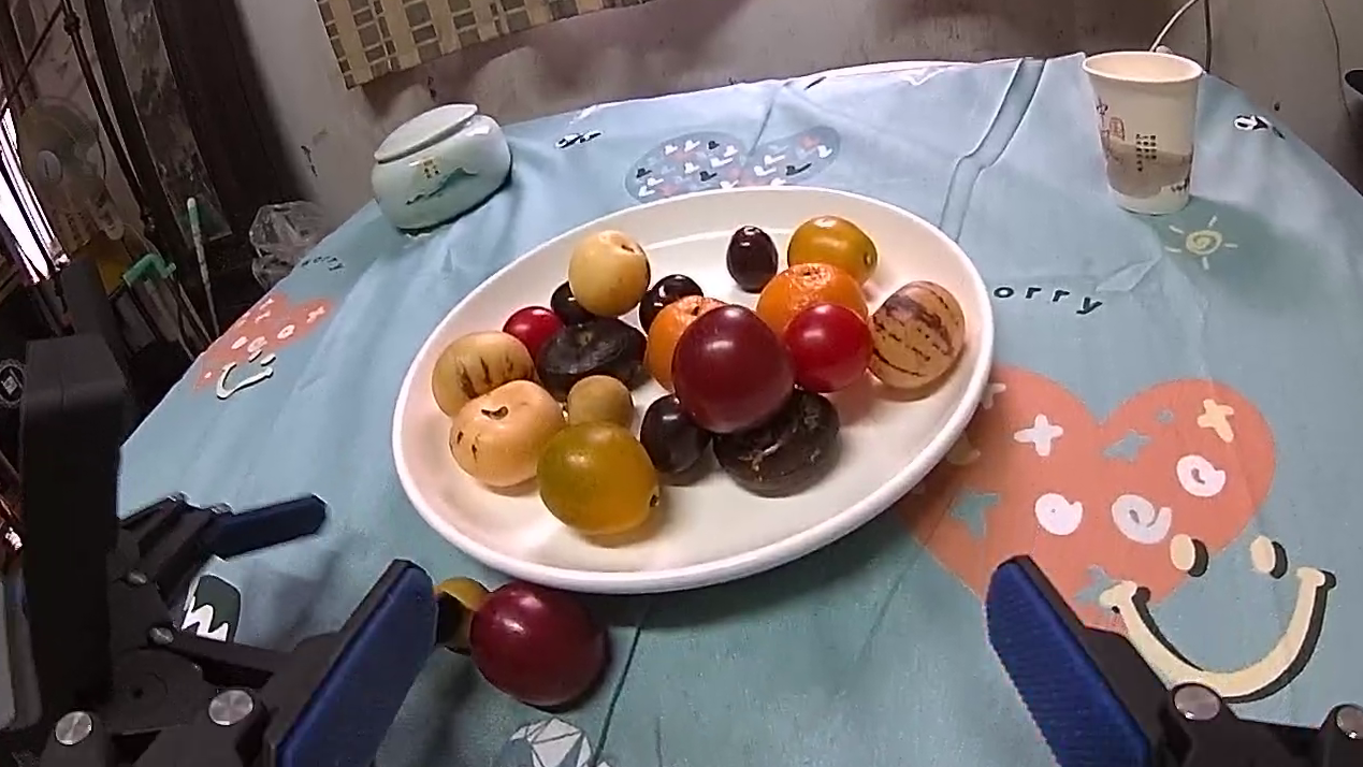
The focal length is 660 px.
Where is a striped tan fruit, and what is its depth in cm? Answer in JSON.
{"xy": [917, 327], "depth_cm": 22.3}
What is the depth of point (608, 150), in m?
0.55
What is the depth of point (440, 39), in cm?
107.3
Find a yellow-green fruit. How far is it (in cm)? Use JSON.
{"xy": [595, 472], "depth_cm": 20.9}
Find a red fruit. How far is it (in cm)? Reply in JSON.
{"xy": [733, 375], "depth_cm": 20.2}
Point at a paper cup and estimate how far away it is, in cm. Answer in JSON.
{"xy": [1144, 93], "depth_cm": 27.1}
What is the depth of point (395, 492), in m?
0.28
